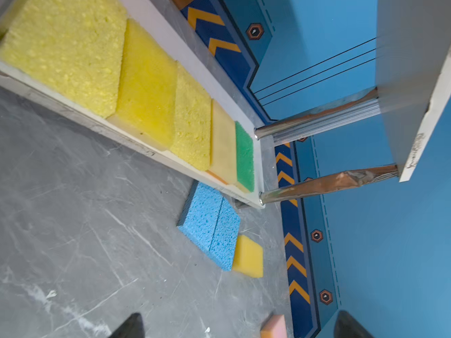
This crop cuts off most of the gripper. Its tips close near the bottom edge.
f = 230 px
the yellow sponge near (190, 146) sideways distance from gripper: left: 61 mm
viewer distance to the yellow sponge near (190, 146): 301 mm
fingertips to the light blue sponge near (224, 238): 365 mm
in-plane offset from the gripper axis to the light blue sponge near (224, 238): left: 26 mm / down: 190 mm
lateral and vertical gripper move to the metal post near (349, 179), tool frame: right: 216 mm / down: 85 mm
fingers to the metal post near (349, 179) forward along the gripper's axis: 343 mm
